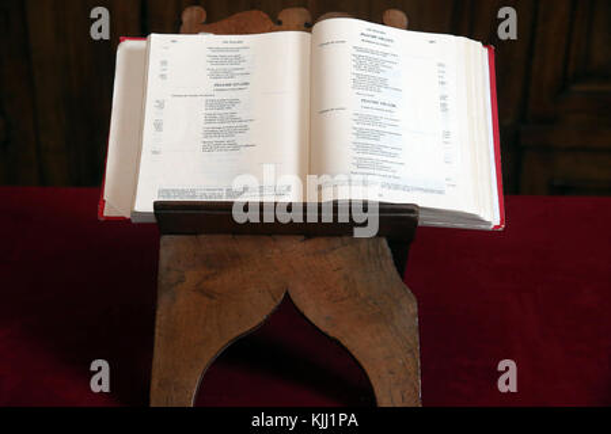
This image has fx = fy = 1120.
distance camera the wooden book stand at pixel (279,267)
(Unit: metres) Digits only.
1.005
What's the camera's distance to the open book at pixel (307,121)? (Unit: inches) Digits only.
41.9
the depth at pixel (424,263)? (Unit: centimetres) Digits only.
124.9
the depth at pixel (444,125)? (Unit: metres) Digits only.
1.074
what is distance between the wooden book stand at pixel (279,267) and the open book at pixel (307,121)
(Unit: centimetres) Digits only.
15.0
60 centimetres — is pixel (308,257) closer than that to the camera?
No
